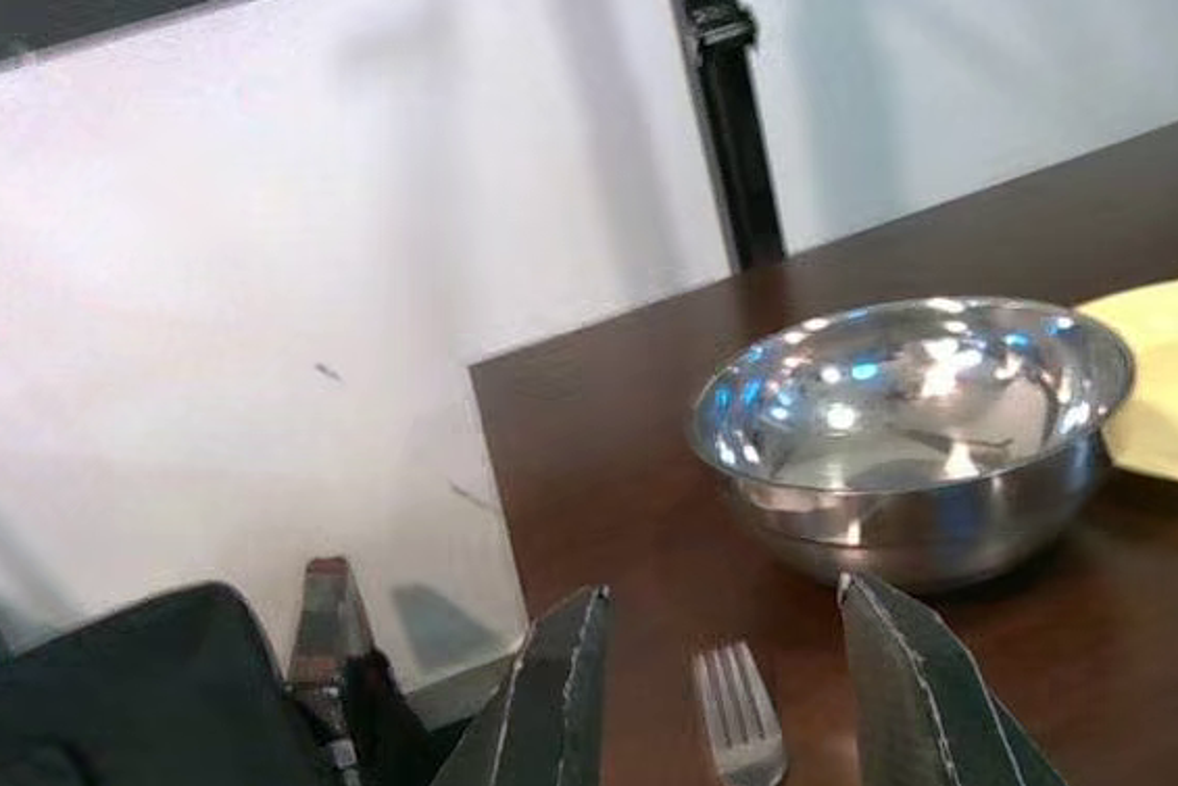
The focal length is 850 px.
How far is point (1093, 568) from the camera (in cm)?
30.7
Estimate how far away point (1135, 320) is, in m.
0.446
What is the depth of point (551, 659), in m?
0.089
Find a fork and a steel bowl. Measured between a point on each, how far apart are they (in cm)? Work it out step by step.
Fork: at (755, 770), depth: about 27.1 cm
Steel bowl: at (920, 428), depth: about 35.9 cm
Difference across the image: about 14.1 cm
Depth difference = 35.9 - 27.1 = 8.8 cm
Straight-line distance = sqrt(difference across the image^2 + depth difference^2) = sqrt(14.1^2 + 8.8^2) = 16.6 cm
